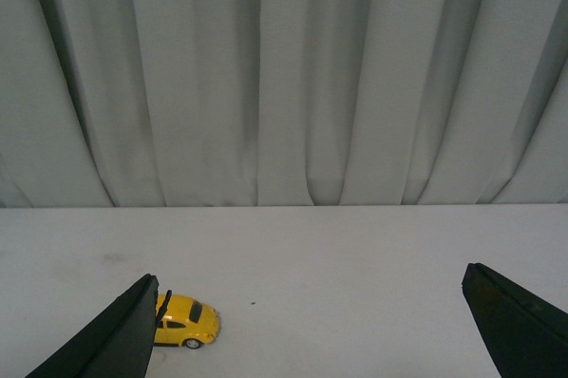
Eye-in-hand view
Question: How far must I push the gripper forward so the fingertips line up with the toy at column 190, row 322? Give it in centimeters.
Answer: About 17.7 centimeters

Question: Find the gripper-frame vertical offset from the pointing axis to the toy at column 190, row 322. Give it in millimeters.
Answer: 224 millimeters down

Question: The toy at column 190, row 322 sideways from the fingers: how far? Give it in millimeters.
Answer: 81 millimeters to the left

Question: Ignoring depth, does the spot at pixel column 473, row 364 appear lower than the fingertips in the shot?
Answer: Yes

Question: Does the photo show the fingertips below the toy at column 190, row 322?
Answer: No

